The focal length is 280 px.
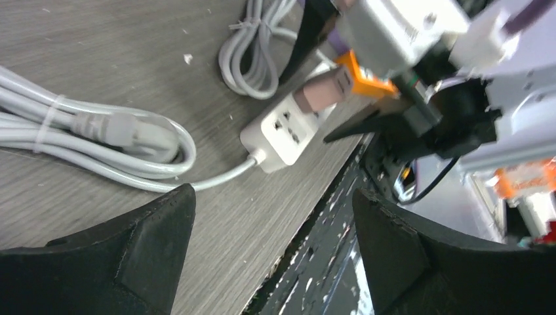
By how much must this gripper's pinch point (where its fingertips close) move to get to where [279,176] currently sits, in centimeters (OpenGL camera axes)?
(0.4, 0.1, -13.5)

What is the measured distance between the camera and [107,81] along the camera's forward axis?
0.198 m

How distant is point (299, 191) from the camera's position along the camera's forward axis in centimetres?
29.8

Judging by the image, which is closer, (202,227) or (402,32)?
(402,32)

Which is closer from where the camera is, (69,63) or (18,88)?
(18,88)

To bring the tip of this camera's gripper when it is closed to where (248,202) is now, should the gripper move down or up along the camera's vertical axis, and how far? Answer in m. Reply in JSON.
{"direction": "down", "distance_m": 0.020}

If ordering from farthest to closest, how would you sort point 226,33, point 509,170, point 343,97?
1. point 509,170
2. point 226,33
3. point 343,97

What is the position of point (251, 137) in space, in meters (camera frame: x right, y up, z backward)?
(-0.024, 0.020, -0.254)

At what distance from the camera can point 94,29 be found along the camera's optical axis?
0.201 m

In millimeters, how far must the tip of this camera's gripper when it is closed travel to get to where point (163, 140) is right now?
77

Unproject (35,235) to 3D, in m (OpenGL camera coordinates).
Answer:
(-0.131, -0.041, -0.151)

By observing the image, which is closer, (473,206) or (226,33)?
(226,33)

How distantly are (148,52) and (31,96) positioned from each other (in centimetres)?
9.5

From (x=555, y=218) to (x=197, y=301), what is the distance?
4.773 feet

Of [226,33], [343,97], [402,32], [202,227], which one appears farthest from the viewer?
[226,33]

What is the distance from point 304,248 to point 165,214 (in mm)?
196

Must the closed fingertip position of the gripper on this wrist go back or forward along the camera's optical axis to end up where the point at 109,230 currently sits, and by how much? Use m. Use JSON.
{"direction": "back", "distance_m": 0.062}

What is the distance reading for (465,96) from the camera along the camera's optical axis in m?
0.352

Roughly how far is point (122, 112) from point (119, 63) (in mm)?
52

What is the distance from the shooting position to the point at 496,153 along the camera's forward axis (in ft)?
2.058

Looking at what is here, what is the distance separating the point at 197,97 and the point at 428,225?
0.207 metres

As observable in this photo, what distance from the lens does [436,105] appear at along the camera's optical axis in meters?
0.376

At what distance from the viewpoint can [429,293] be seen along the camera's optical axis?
7.5cm

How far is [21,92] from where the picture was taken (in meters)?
0.148

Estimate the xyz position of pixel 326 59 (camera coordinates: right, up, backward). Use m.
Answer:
(0.069, 0.140, -0.395)

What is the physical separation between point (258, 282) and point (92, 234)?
17.8cm

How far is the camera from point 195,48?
257 millimetres
